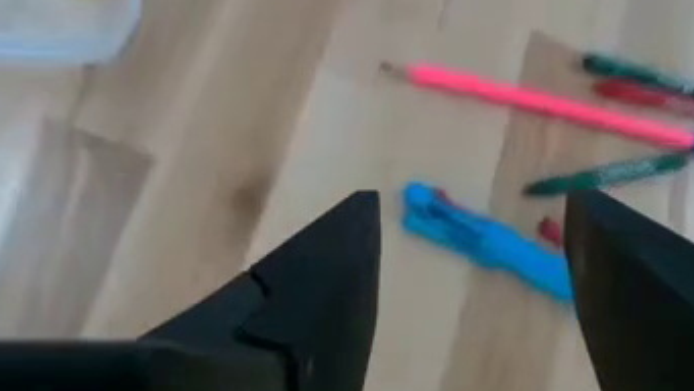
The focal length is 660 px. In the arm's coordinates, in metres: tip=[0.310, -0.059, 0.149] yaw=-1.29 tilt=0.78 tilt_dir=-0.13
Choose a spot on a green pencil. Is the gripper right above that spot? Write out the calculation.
Green pencil: pixel (623, 172)
Where the gripper would land: (294, 290)
Offset right in the picture ≈ 0.145 m
Offset up in the picture ≈ 0.056 m
Picture right, in the arm's axes = (cos(yaw), sin(yaw)) = (cos(-1.29), sin(-1.29)) = (0.277, -0.961)
Picture up, in the arm's axes = (-sin(yaw), cos(yaw)) = (0.961, 0.277)
Move = offset right × picture right + offset up × picture up = 0.145 × (0.277, -0.961) + 0.056 × (0.961, 0.277) = (0.094, -0.124) m
New position = tip + move = (0.310, -0.059) + (0.094, -0.124) = (0.404, -0.183) m
Length of the move = √(0.094² + (-0.124)²) = 0.156 m
Lined up (within 0.02 m)? 0.156 ≥ 0.02, so no
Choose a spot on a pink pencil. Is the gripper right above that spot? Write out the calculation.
Pink pencil: pixel (438, 78)
Where the gripper would land: (294, 290)
Offset right in the picture ≈ 0.054 m
Offset up in the picture ≈ 0.089 m
Picture right, in the arm's axes = (cos(yaw), sin(yaw)) = (cos(-1.29), sin(-1.29)) = (0.277, -0.961)
Picture up, in the arm's axes = (-sin(yaw), cos(yaw)) = (0.961, 0.277)
Move = offset right × picture right + offset up × picture up = 0.054 × (0.277, -0.961) + 0.089 × (0.961, 0.277) = (0.100, -0.027) m
New position = tip + move = (0.310, -0.059) + (0.100, -0.027) = (0.410, -0.086) m
Length of the move = √(0.100² + (-0.027)²) = 0.104 m
Lined up (within 0.02 m)? 0.104 ≥ 0.02, so no
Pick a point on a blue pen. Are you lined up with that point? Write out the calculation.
Blue pen: pixel (469, 233)
Where the gripper would land: (294, 290)
Offset right in the picture ≈ 0.066 m
Offset up in the picture ≈ 0.024 m
Picture right, in the arm's axes = (cos(yaw), sin(yaw)) = (cos(-1.29), sin(-1.29)) = (0.277, -0.961)
Picture up, in the arm's axes = (-sin(yaw), cos(yaw)) = (0.961, 0.277)
Move = offset right × picture right + offset up × picture up = 0.066 × (0.277, -0.961) + 0.024 × (0.961, 0.277) = (0.041, -0.057) m
New position = tip + move = (0.310, -0.059) + (0.041, -0.057) = (0.351, -0.116) m
Length of the move = √(0.041² + (-0.057)²) = 0.070 m
Lined up (within 0.02 m)? 0.070 ≥ 0.02, so no
